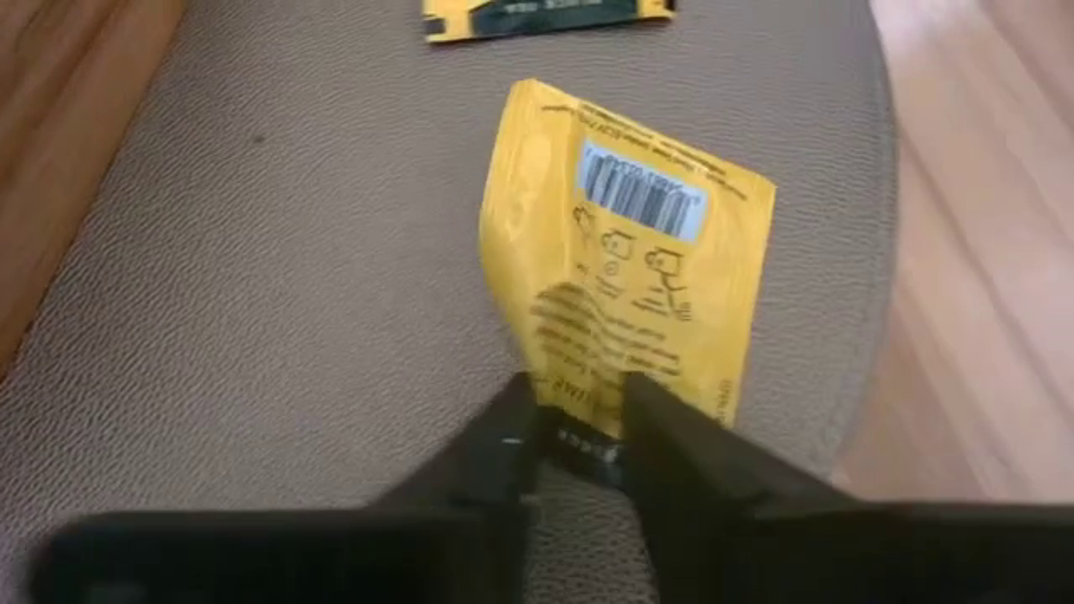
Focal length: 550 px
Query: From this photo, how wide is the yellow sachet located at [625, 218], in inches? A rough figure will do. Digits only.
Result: 2
